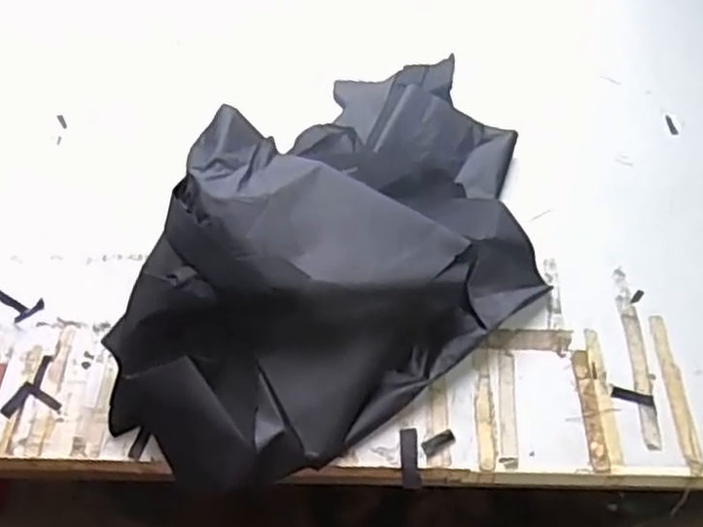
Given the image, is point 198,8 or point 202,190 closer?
point 202,190

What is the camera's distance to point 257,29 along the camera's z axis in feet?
2.115

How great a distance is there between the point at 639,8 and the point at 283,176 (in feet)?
1.228

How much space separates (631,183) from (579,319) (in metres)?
0.123

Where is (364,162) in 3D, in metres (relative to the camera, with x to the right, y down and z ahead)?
(0.009, -0.068, 0.497)

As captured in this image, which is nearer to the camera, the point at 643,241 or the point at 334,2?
the point at 643,241

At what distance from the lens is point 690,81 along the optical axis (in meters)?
0.580

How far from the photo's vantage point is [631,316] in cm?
47.2

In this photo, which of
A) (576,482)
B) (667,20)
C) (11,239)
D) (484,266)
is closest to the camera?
(576,482)

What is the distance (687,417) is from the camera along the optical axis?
0.432 m

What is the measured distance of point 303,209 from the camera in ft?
1.481

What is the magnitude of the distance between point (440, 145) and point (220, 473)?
27.0cm

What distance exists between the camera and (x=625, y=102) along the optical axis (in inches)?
22.58

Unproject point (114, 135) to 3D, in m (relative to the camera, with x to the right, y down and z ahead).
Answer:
(-0.187, -0.101, 0.579)

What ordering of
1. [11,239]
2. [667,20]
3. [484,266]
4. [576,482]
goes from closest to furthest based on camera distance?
[576,482] < [484,266] < [11,239] < [667,20]

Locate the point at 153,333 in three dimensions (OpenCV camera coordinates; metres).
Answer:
(-0.116, 0.041, 0.429)

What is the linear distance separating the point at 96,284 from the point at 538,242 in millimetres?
302

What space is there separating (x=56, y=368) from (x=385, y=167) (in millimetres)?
250

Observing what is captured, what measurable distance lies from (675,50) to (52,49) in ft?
1.715

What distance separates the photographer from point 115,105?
0.592 m

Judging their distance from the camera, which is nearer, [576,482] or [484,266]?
[576,482]

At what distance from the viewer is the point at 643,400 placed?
0.440m

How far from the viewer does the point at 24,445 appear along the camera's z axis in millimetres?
437
